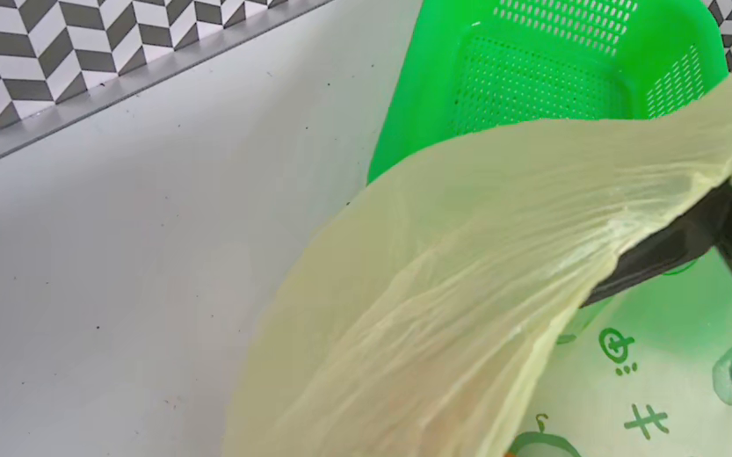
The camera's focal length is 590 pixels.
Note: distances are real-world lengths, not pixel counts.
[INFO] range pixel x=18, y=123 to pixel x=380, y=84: 0.283 m
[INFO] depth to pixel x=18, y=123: 0.463 m
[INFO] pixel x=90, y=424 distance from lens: 0.370 m
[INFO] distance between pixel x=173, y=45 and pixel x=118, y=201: 0.144 m
